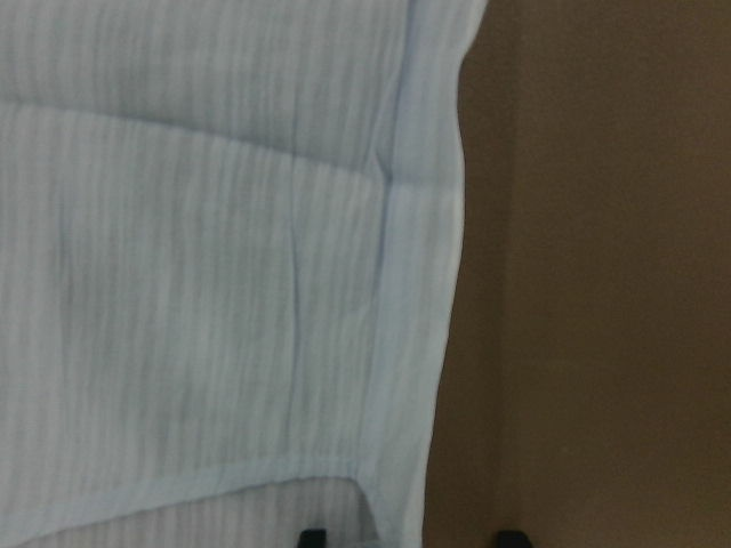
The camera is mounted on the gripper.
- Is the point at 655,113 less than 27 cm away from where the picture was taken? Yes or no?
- Yes
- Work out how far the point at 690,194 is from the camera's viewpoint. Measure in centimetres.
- Looks like 13.7 cm.
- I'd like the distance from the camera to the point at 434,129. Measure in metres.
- I'd estimate 0.134 m.
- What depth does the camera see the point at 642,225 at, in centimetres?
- Depth: 13.8 cm.
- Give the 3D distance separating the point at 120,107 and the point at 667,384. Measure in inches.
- ~6.3 in
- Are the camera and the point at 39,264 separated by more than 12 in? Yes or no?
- No
